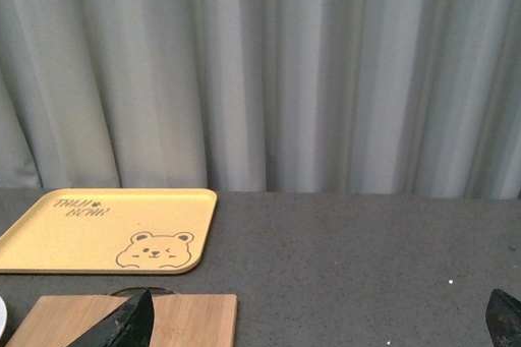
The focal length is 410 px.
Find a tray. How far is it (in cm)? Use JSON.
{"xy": [118, 231], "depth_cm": 63.8}
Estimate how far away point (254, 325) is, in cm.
46.7
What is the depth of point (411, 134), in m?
0.714
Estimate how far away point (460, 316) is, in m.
0.477
